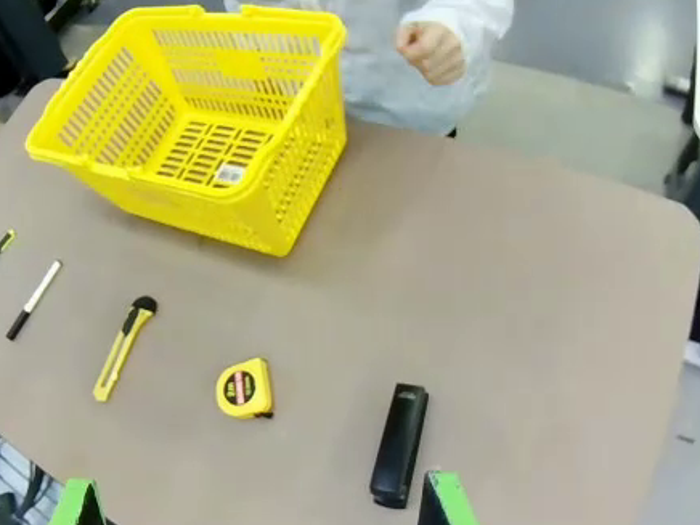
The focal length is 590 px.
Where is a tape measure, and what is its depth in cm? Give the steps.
Pixel: (244, 386)
Edge pixels: (241, 362), (245, 418)
Apparent size = sqrt((245 - 241)^2 + (418 - 362)^2) = 56 px
Actual size: about 6.2 cm
Depth = focal length * actual size / apparent size = 590 * 6.2 / 56 = 65.3 cm
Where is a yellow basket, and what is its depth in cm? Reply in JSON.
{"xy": [201, 118], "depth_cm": 84.4}
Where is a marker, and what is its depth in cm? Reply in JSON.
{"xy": [55, 267], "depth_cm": 82.3}
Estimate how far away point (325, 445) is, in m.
0.589
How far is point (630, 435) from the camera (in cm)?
48.8
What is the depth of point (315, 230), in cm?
70.2
